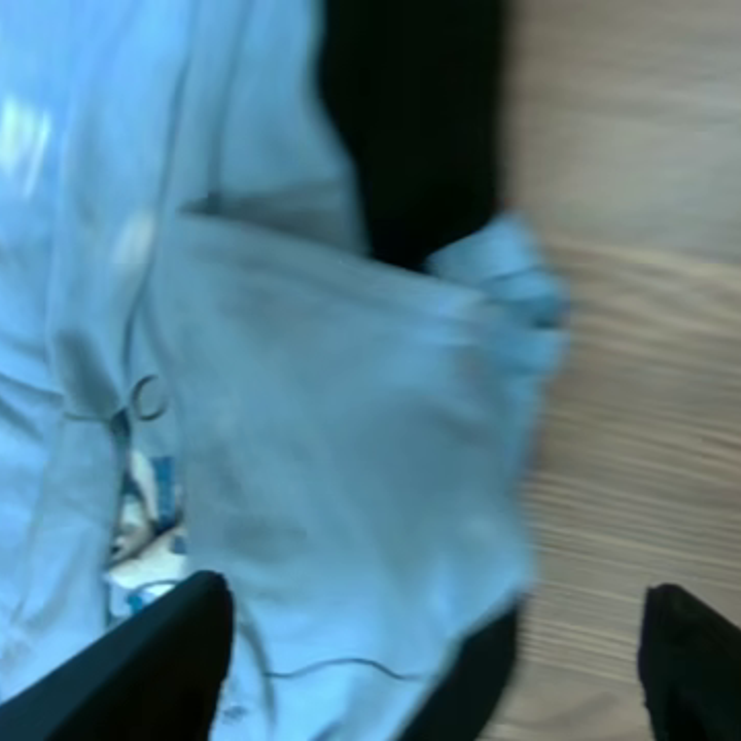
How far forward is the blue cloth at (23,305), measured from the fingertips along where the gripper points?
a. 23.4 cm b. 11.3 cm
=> b.
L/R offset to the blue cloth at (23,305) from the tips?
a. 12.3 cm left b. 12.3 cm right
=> a.
